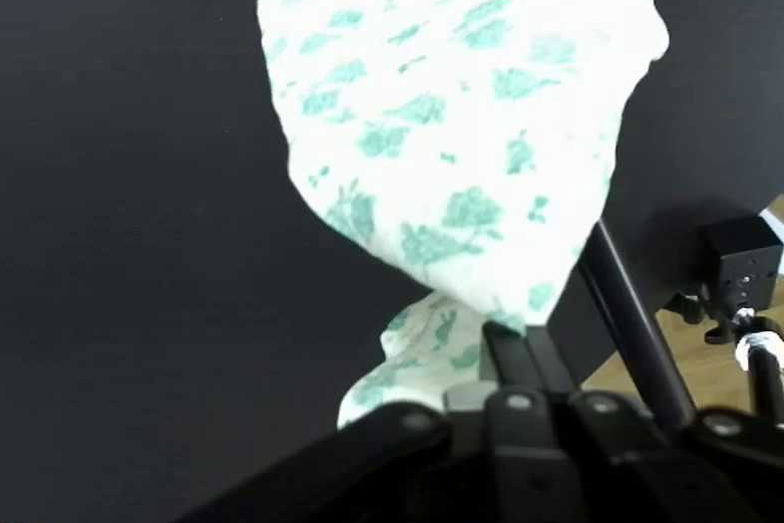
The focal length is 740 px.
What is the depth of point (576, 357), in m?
0.610
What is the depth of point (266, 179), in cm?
47.0
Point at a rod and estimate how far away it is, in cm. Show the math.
Position in the image: (640, 328)
Edge pixels: (612, 339), (655, 318)
Size in pixels = √((655 - 612)² + (339 - 318)²) = 48 px
True size ≈ 2.0 cm
Depth = focal length · true size / size in pixels = 740 · 2.0 / 48 = 30.8 cm
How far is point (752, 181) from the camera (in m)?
0.509
